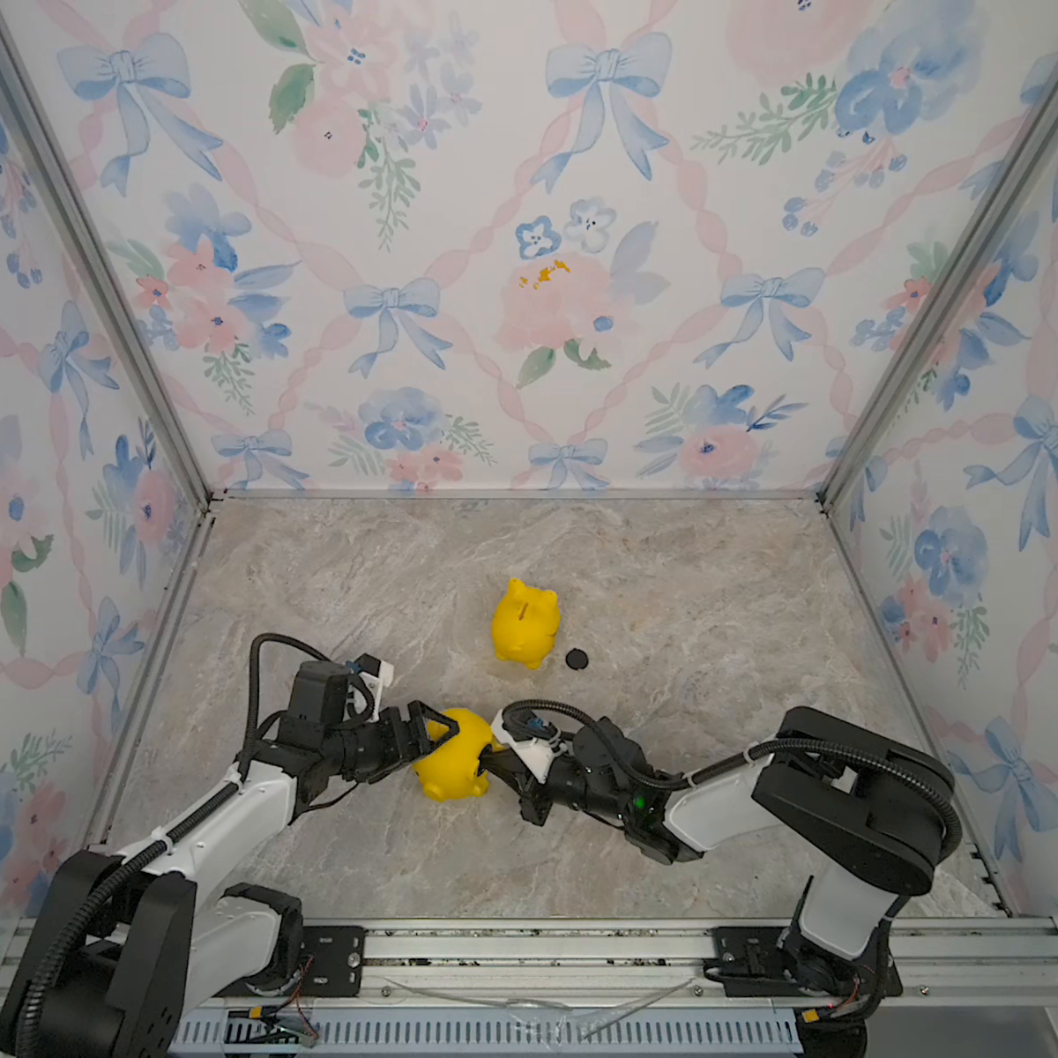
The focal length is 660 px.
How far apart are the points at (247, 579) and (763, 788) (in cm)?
86.3
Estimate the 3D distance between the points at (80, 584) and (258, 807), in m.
0.517
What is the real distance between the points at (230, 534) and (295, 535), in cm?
11.8
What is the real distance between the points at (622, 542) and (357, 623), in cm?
48.3
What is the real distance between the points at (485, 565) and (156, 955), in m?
0.790
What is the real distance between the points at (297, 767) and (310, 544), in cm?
59.6
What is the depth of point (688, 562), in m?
1.139
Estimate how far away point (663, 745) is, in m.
0.931
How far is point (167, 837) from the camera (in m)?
0.475
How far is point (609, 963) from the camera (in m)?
0.772
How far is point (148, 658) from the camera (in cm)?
107.1
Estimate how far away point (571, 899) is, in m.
0.806
